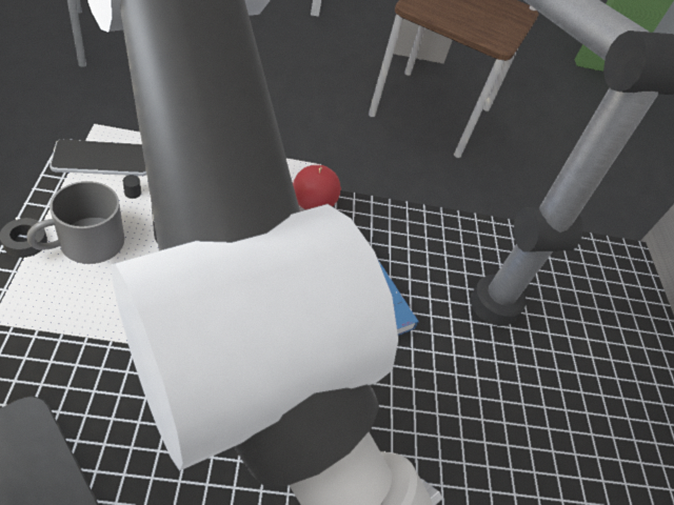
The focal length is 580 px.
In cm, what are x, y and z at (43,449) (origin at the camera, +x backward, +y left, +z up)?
(-63.3, 32.1, -21.6)

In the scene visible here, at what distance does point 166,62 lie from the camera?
1.051 ft

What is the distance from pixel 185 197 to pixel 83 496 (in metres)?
0.471

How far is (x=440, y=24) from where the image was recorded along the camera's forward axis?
77.61 inches

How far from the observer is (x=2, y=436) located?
0.634 metres

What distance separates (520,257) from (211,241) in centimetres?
58.7

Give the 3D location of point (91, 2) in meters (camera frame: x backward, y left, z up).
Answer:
(-0.418, 0.177, 0.181)

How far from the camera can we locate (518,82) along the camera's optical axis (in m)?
2.712

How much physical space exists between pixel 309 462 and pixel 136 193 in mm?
699

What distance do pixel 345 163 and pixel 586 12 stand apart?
151.9cm

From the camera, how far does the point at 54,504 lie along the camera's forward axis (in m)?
0.602

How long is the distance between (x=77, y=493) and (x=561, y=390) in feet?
2.059

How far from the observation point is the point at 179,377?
236 millimetres

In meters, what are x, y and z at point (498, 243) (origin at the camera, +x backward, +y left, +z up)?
(-0.981, -0.271, 0.015)

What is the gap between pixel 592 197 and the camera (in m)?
2.276

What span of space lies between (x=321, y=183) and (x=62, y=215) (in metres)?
0.373

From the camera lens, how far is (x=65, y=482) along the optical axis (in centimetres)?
61.7

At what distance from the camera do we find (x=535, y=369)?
2.734 feet
